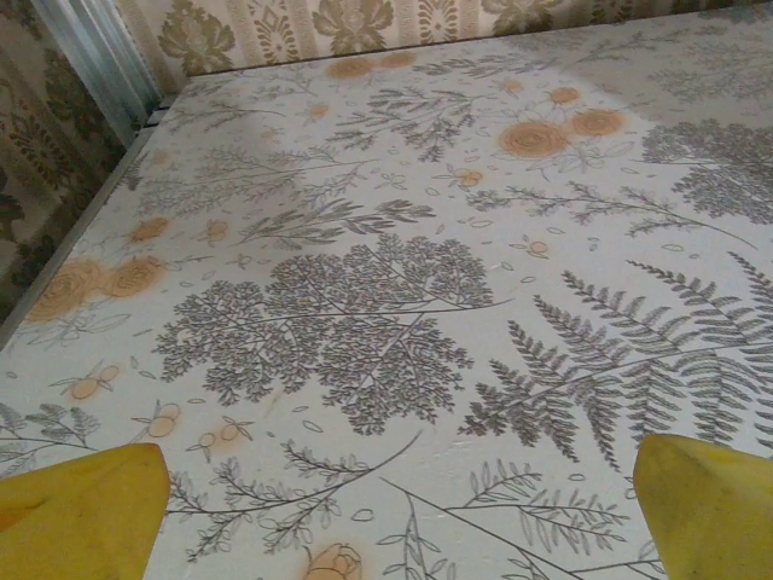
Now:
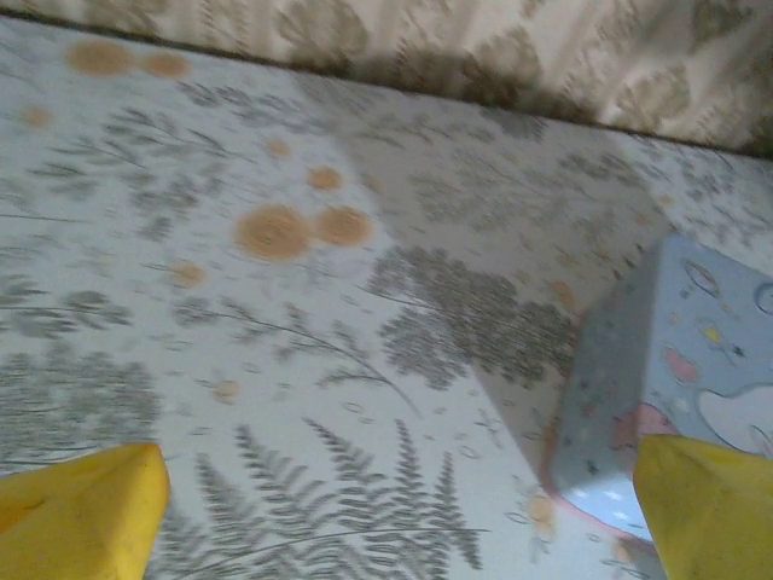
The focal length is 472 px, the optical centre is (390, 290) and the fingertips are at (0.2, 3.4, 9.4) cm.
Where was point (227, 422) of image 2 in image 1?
[549, 271]
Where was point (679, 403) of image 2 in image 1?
out of view
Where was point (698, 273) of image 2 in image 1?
out of view
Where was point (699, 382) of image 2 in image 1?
out of view
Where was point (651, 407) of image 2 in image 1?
out of view
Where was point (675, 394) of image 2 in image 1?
out of view
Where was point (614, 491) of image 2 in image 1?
out of view
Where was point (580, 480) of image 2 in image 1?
out of view
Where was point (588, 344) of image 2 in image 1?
out of view
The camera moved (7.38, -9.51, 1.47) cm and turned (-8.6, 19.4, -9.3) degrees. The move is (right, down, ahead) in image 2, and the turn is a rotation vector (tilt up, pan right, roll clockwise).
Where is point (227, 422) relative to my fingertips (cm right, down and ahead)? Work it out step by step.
Same point in image 1: (549, 271)
Lens distortion: small
Without the rotation = (549, 271) rotated by (8.6, -19.4, 9.3) degrees = (392, 214)
Parallax in y = 214 − 422 = -208 px
Pixels from centre = 214 − 290 = -76 px
Depth = (focal length × move down − pixels from centre × move ahead) / parallax = (472 × (-9.51) − (-76) × 1.47) / (-208) = (-4488.72 − (-111.72)) / (-208) = -4377 / (-208) = 21.0 cm
Right of the camera = (x − centre x) × depth / focal length = (227 − 390) × 21.0 / 472 = -7.3 cm
Down from the camera = (y − centre y) × depth / focal length = (422 − 290) × 21.0 / 472 = 5.9 cm
From the fingertips = (right, down, depth) − fingertips = (-7.3, 5.9, 21.0) − (0.2, 3.4, 9.4) = (-7.5, 2.5, 11.6) cm
Between the fingers? no
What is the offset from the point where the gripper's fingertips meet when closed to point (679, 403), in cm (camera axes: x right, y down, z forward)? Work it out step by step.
Same point in image 1: out of view, so can't triangulate
Depth by eye ≈ 17.9 cm
Right of the camera = (x − centre x) × depth / focal length = (679 − 390) × 17.9 / 472 = 11.0 cm
Down from the camera = (y − centre y) × depth / focal length = (403 − 290) × 17.9 / 472 = 4.3 cm
From the fingertips = (right, down, depth) − fingertips = (11.0, 4.3, 17.9) − (0.2, 3.4, 9.4) = (10.8, 0.9, 8.5) cm
Between the fingers? no
